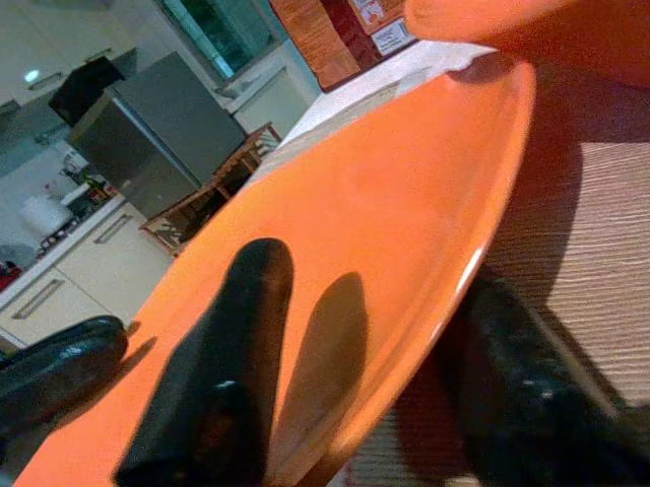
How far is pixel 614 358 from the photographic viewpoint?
75 millimetres

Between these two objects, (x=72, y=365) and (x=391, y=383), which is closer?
(x=391, y=383)

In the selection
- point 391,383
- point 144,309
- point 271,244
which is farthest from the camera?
point 144,309

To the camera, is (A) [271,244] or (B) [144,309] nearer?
(A) [271,244]

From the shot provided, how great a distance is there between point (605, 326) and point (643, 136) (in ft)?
0.216

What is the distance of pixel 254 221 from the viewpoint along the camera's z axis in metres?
0.267

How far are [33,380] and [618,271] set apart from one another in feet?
0.702

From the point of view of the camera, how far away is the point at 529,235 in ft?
0.366

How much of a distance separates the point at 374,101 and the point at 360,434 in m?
0.302

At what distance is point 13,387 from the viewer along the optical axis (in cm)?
17.3

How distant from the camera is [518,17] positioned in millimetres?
83

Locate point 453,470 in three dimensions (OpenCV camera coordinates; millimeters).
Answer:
(24, 43, 75)

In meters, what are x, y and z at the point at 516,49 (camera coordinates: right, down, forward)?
(0.045, -0.045, 0.097)

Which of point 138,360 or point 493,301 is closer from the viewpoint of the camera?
point 493,301

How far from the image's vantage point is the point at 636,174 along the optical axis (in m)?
0.105

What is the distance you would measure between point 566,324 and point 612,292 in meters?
0.012

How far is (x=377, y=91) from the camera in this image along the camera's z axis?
1.146 feet

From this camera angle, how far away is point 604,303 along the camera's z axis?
0.277 ft

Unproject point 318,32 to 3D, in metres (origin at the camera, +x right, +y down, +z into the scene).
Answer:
(-0.008, -0.228, 0.451)

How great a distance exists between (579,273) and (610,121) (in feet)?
0.208

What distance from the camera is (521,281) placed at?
0.101 m

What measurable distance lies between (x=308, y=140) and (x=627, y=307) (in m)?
0.312

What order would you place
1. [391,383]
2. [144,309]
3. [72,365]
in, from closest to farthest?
[391,383]
[72,365]
[144,309]
